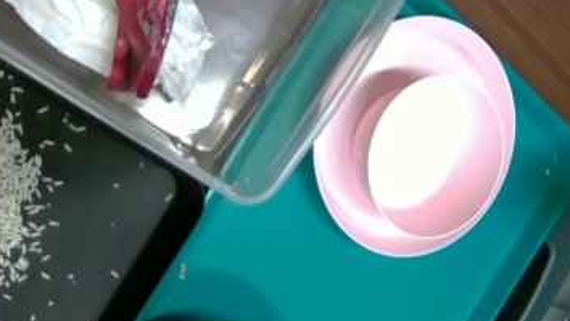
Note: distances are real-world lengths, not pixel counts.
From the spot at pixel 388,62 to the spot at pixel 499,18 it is 4.8 inches.
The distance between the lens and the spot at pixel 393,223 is 16.6 inches.
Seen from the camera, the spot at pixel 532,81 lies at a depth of 18.8 inches.
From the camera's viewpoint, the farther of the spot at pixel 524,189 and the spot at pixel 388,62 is the spot at pixel 524,189.
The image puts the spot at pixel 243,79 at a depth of 14.6 inches.
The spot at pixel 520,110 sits 18.5 inches from the camera.
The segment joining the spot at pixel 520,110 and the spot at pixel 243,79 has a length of 10.1 inches.
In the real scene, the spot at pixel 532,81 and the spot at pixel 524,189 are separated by 3.8 inches, point to point.
